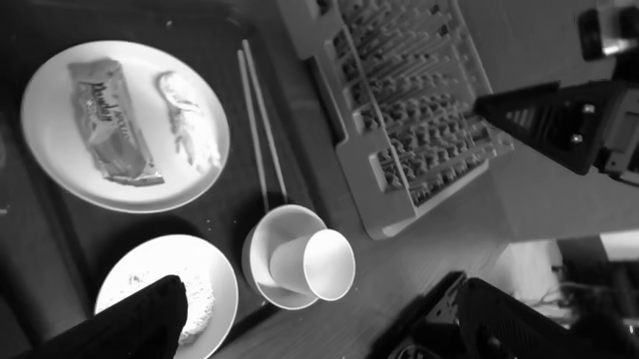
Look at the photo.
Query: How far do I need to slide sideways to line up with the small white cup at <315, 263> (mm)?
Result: left by 8 mm
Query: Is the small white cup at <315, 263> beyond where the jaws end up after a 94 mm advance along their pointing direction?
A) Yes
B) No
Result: A)
